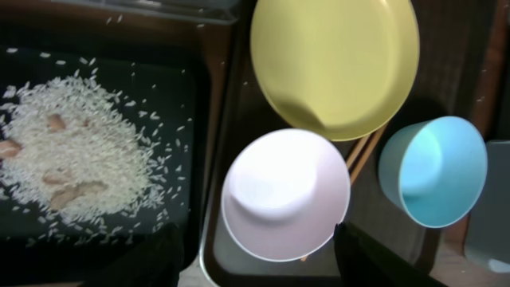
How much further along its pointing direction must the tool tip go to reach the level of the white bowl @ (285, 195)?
15.1 cm

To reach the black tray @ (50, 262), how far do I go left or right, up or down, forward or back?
left by 17.5 cm, down by 11.4 cm, forward by 8.0 cm

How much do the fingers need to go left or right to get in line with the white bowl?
right by 3.1 cm

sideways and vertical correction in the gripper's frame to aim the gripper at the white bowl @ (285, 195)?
right by 3.1 cm, down by 9.7 cm

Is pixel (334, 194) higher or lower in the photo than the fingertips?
higher

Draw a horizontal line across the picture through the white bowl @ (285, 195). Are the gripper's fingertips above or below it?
below

